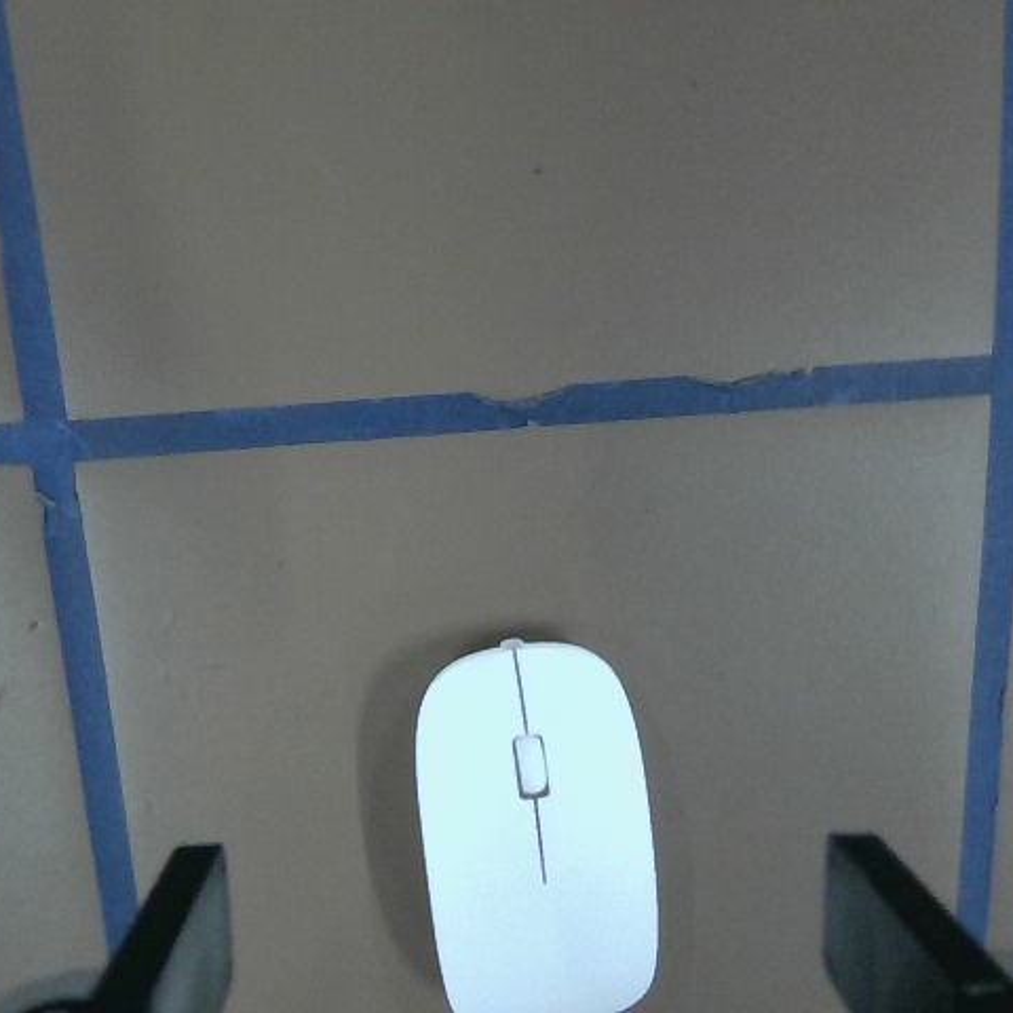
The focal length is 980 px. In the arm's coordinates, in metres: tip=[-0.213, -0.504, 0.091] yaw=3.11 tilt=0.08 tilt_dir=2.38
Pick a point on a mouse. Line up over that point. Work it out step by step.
Mouse: pixel (530, 765)
Going straight down, the gripper lands at: (475, 685)
Gap right in the image ≈ 0.013 m
Gap up in the image ≈ -0.019 m
Image right, in the arm's axes = (cos(yaw), sin(yaw)) = (cos(3.11), sin(3.11)) = (-1.000, 0.032)
Image up, in the arm's axes = (-sin(yaw), cos(yaw)) = (-0.032, -1.000)
Move = gap right × image right + gap up × image up = 0.013 × (-1.000, 0.032) + (-0.019) × (-0.032, -1.000) = (-0.012, 0.019) m
New position = tip + move = (-0.213, -0.504) + (-0.012, 0.019) = (-0.225, -0.485) m
Distance to move = √((-0.012)² + 0.019²) = 0.022 m
Already lined up (within 0.02 m)? 0.022 ≥ 0.02, so no
